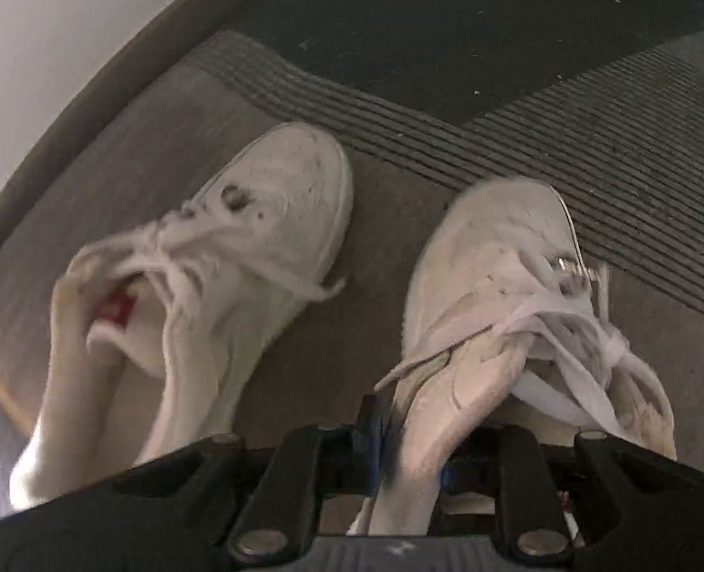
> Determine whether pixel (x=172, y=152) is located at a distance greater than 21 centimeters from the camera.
Yes.
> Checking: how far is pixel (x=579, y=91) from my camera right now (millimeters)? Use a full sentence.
From the viewpoint of this photo, pixel (x=579, y=91) is 381 millimeters away.
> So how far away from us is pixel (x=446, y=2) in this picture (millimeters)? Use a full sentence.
The depth of pixel (x=446, y=2) is 451 millimeters.
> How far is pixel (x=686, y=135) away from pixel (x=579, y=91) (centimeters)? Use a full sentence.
The direct distance between pixel (x=686, y=135) and pixel (x=579, y=91) works out to 11.3 centimeters.
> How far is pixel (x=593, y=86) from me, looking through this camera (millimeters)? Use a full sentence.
From where the picture was taken, pixel (x=593, y=86) is about 385 millimeters away.
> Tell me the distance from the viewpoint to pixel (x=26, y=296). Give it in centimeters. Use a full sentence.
The camera is separated from pixel (x=26, y=296) by 31.0 centimeters.
